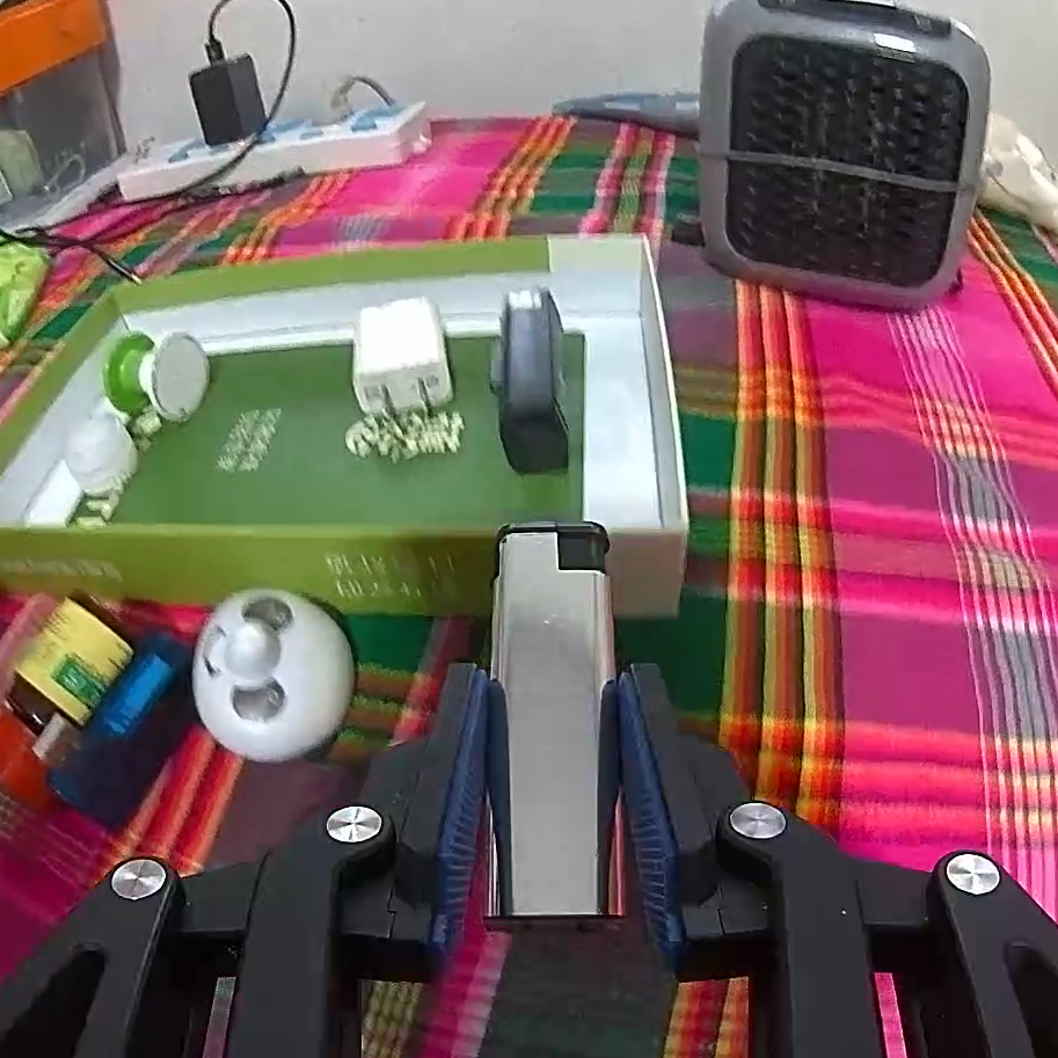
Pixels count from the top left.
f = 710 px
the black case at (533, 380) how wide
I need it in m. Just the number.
0.021
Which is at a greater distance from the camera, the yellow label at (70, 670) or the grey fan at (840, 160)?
grey fan
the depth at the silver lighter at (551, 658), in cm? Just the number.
12.5
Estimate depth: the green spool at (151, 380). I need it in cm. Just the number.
23.3
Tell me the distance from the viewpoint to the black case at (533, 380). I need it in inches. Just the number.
8.2
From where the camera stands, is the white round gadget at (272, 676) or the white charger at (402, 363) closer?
white round gadget
